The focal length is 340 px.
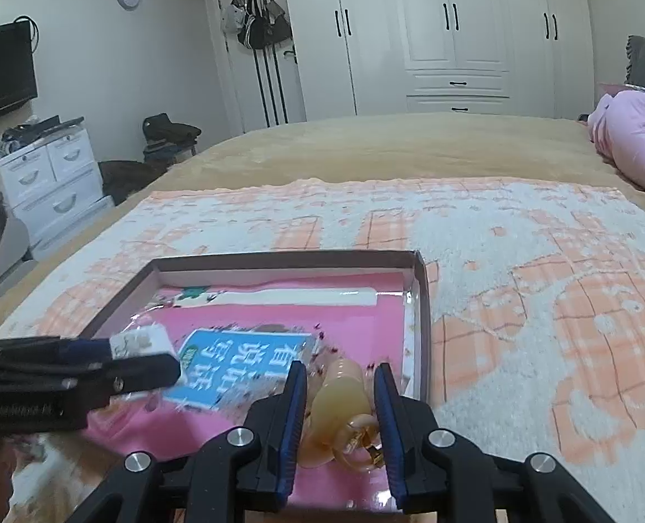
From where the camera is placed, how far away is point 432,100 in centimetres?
229.9

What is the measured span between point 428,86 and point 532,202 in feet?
7.33

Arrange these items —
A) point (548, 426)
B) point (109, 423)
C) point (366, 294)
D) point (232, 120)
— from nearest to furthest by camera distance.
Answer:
point (548, 426) → point (109, 423) → point (366, 294) → point (232, 120)

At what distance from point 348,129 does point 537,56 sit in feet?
6.43

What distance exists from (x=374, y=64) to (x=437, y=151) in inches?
76.03

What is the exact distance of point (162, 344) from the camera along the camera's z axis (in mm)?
183

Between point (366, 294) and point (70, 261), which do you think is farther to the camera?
point (70, 261)

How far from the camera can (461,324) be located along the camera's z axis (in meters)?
0.26

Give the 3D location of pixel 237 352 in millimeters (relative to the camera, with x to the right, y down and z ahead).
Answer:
(-71, 75, 268)

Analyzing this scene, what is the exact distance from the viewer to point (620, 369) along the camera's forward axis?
174 millimetres

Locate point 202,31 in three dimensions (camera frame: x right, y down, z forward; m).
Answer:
(-1.206, -2.298, 2.649)

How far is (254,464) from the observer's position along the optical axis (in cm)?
6.8

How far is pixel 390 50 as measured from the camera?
7.108 ft

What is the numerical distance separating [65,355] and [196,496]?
7.11 inches

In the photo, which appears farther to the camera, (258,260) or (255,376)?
(258,260)

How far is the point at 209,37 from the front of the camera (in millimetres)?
2778

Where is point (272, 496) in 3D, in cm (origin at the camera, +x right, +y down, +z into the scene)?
(-1.2, 5.0, 6.0)

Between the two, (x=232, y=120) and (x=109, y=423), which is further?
(x=232, y=120)

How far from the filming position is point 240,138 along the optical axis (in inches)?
58.16

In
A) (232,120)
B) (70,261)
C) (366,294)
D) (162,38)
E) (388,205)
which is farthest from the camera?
(232,120)

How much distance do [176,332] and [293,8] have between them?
2756 millimetres

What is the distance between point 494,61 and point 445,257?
2.52 m

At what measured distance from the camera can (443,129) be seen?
1075 mm
